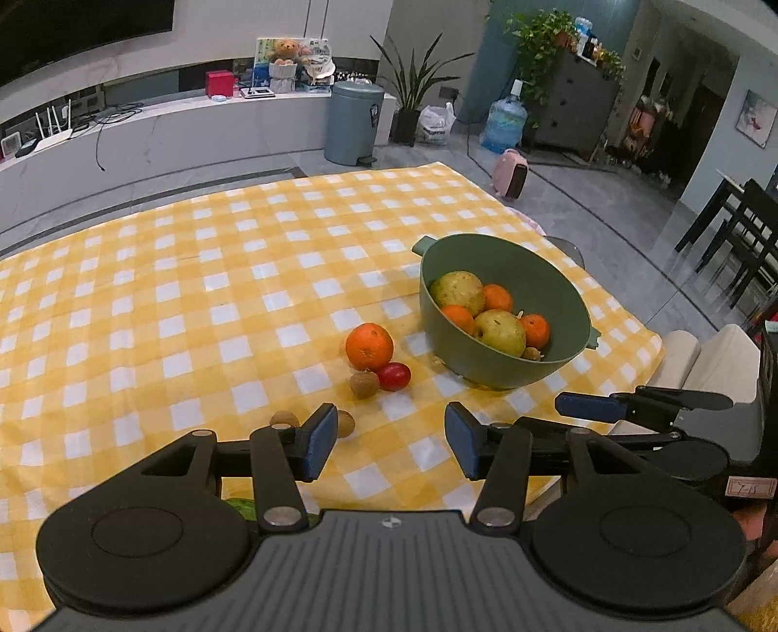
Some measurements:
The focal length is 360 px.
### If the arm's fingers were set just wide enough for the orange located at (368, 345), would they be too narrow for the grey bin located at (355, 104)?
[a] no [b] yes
b

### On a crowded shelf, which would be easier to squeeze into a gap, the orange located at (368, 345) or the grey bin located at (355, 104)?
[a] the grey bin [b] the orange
b

